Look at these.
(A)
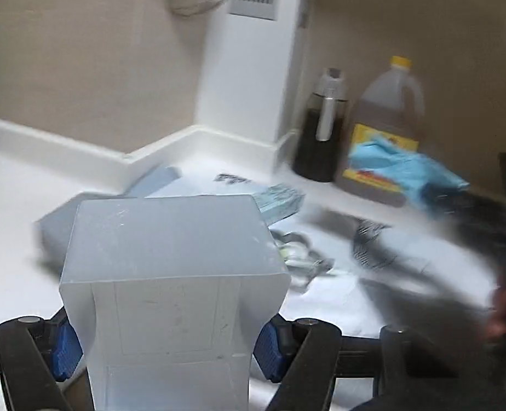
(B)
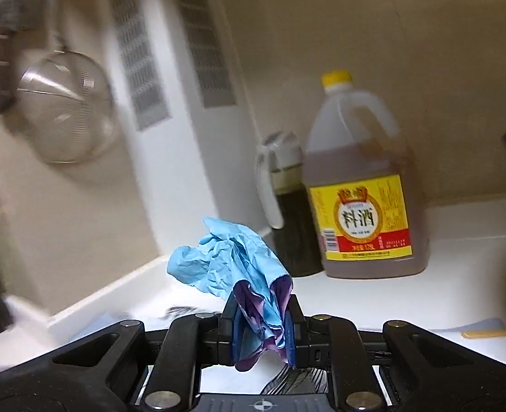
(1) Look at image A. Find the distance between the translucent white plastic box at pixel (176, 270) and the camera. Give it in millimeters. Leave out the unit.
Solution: 97
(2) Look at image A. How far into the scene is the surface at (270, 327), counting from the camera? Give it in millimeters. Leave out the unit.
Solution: 107
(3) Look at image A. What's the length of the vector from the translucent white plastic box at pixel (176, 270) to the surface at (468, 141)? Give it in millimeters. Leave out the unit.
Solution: 746
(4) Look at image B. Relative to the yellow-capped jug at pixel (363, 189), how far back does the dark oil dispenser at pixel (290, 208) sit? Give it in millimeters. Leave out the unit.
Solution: 83
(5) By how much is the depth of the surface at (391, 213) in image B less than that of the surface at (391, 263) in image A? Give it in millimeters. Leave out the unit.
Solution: 134
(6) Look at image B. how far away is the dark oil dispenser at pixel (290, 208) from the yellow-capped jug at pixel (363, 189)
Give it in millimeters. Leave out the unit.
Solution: 111
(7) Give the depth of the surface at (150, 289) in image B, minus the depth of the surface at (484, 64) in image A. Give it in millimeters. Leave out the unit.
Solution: -103
